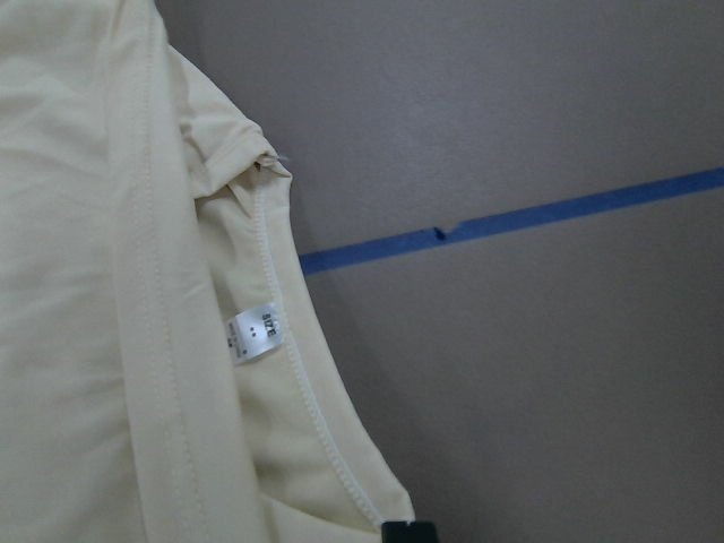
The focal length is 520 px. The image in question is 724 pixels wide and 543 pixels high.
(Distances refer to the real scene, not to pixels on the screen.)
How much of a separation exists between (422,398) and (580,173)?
13.6cm

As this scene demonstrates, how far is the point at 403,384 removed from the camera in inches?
8.38

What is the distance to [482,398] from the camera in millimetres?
211

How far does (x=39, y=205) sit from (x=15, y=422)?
0.094 metres

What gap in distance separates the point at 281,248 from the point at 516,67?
16.6 centimetres

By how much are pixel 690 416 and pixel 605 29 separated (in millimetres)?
210

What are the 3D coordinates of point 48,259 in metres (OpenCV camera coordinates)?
(-0.136, -0.004, 0.226)

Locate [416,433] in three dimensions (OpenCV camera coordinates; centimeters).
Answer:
(2.1, 6.4, 20.5)

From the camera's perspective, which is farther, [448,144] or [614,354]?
[448,144]

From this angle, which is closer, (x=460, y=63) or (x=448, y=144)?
(x=448, y=144)

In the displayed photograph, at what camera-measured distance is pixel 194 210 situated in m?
0.211

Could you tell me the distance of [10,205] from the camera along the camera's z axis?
234mm

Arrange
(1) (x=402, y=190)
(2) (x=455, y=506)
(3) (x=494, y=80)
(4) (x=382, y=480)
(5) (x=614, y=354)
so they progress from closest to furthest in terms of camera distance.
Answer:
(4) (x=382, y=480) → (2) (x=455, y=506) → (5) (x=614, y=354) → (1) (x=402, y=190) → (3) (x=494, y=80)

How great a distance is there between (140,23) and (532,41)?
7.99 inches

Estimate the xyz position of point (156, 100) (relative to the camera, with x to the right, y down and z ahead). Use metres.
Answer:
(-0.091, -0.075, 0.231)

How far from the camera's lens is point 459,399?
0.691ft

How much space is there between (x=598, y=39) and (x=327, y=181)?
17.4 centimetres

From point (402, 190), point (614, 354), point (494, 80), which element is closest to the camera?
point (614, 354)

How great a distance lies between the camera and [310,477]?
0.579 ft

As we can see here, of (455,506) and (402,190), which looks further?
(402,190)

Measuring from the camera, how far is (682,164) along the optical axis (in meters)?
0.257

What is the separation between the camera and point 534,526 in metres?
0.194

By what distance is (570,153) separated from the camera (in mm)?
259
